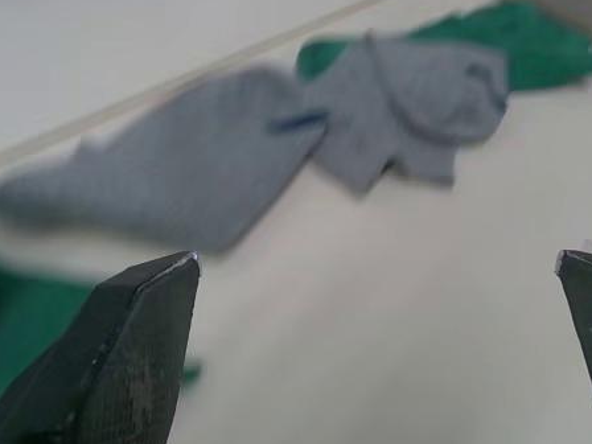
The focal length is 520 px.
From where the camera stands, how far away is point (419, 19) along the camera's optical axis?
37.0 cm

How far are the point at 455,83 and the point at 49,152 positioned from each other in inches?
8.65

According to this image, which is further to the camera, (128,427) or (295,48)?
(295,48)

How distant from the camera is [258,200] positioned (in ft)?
0.788

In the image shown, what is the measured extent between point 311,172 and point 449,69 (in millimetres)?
115

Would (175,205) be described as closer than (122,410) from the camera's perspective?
No

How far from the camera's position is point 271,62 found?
12.65 inches

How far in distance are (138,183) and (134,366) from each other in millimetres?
174

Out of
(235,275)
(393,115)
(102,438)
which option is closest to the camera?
(102,438)

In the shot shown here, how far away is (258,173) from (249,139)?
0.93 inches

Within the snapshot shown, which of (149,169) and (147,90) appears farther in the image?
(147,90)

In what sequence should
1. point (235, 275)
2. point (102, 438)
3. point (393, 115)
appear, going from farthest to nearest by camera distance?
point (393, 115)
point (235, 275)
point (102, 438)

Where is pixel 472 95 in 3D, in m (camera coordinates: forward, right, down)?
(0.291, 0.101, -0.072)

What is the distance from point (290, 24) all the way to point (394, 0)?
9.1cm

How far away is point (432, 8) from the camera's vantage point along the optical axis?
15.06 inches

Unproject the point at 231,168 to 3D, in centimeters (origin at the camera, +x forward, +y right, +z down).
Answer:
(25.0, -3.0, -2.5)

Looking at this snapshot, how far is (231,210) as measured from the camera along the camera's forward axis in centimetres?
23.4

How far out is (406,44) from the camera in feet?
1.042

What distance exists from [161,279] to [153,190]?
0.518 feet

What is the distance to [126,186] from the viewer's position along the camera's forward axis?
0.760 feet

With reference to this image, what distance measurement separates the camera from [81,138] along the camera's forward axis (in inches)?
10.75

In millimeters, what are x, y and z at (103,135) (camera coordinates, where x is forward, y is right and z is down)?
(275, -98, -45)

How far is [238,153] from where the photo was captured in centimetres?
25.7
